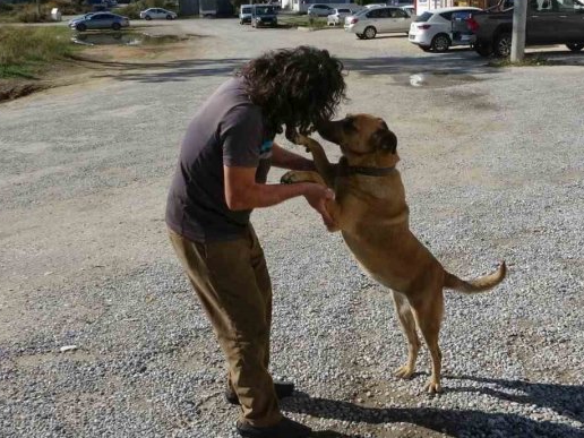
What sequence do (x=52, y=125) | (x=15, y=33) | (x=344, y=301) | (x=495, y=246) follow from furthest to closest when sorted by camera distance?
(x=15, y=33) → (x=52, y=125) → (x=495, y=246) → (x=344, y=301)

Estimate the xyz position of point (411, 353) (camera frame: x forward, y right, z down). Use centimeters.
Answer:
(338, 62, 70)

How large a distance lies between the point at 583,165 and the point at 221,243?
229 inches

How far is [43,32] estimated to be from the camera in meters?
27.3

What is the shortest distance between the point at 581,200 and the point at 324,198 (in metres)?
4.23

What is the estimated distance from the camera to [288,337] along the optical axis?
153 inches

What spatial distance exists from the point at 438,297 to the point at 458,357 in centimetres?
64

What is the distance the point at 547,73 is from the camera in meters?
14.9

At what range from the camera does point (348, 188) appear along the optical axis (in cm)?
299

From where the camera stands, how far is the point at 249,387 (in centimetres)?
285

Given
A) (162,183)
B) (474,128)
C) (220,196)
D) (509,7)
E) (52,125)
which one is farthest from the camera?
(509,7)

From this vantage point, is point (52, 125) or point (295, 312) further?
point (52, 125)

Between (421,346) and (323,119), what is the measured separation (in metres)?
1.67

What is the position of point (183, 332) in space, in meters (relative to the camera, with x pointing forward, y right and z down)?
(4.01, -0.64, 0.68)

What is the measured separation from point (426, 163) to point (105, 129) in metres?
5.59

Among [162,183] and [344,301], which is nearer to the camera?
[344,301]

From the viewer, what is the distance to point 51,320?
4.27 meters

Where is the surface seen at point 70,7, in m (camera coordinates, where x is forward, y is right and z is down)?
(72.33, -23.68, -22.74)

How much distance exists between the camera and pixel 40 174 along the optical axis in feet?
26.8

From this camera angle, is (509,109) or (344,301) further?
(509,109)

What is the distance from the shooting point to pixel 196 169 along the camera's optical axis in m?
2.60

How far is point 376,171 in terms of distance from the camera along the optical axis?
118 inches

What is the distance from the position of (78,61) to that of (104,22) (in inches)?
981
